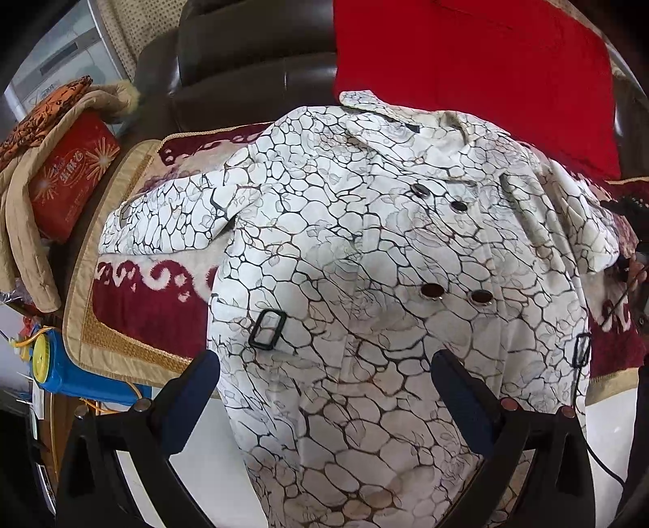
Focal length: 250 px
Depth to the spot at 325,377, please. Answer: 7.3 inches
Need depth of the spot at 356,433 from the camera. Answer: 6.0 inches
The spot at 417,211 — depth? Answer: 10.2 inches
